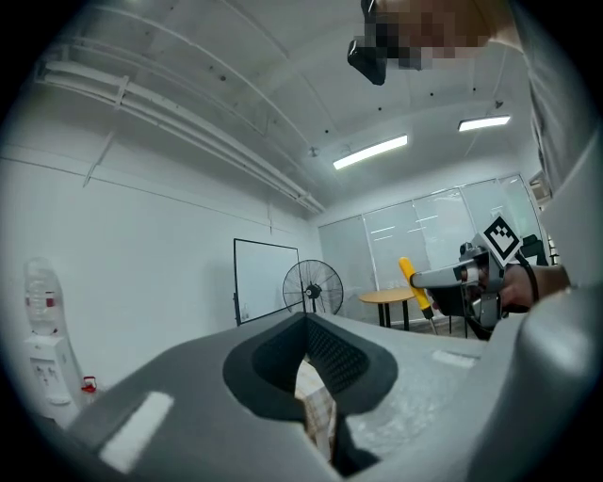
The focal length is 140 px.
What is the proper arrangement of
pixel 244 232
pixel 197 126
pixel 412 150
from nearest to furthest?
pixel 197 126
pixel 244 232
pixel 412 150

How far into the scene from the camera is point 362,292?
250.0cm

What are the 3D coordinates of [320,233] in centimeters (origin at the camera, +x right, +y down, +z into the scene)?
(45.7, -19.2, 308.8)

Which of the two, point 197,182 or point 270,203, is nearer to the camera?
point 197,182

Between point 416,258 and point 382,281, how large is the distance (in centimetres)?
73.6

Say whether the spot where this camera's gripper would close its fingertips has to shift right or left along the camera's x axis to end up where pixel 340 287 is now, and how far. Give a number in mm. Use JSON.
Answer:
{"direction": "right", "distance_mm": 427}

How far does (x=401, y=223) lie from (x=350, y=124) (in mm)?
1934

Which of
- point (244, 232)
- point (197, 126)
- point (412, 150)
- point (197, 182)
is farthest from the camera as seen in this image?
point (412, 150)

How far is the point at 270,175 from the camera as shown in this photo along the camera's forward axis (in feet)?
5.989

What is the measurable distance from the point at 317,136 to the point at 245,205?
1.701 m

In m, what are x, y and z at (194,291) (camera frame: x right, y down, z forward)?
(-0.985, 0.457, 1.118)

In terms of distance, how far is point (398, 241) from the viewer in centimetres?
225.4

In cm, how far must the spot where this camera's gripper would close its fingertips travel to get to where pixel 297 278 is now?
159.3

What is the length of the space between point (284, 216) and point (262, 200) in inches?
21.20

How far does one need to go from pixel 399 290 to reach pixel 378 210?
1487mm

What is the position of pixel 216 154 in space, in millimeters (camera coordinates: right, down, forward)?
(-896, -944, 1255)

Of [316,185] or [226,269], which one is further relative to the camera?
[316,185]

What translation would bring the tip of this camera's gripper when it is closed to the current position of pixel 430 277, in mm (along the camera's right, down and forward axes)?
(168, -7, 40)

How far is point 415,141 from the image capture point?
1984 mm

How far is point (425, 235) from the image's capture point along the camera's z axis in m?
1.992

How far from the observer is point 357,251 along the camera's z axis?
2.635 metres

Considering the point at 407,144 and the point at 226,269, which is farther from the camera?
the point at 407,144

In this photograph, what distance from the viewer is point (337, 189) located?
2.965 meters

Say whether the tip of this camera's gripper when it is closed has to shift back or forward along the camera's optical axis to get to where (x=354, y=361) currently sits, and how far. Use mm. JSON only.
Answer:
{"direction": "back", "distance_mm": 46}

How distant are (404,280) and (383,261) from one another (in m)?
0.500

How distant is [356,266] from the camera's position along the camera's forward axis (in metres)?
2.614

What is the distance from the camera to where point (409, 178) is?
7.172ft
